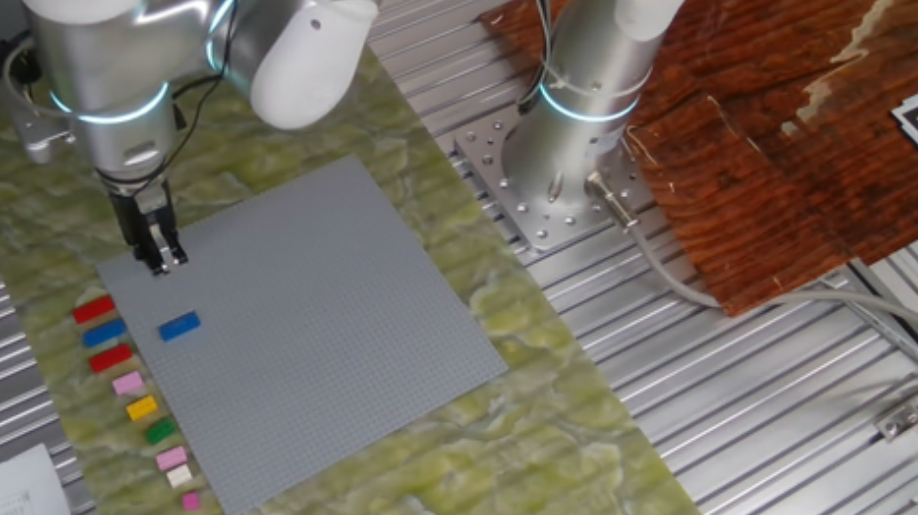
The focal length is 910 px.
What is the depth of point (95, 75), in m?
0.719
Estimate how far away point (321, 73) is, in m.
0.710
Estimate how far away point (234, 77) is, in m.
0.725
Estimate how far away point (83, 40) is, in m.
0.686
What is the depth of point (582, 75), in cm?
102.9
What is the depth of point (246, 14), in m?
0.702
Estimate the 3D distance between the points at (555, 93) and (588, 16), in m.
0.122
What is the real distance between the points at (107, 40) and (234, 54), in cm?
9.7
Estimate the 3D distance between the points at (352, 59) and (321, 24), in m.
0.054
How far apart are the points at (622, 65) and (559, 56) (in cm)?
7.4
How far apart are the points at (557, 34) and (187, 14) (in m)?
0.491
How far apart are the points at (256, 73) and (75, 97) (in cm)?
16.0
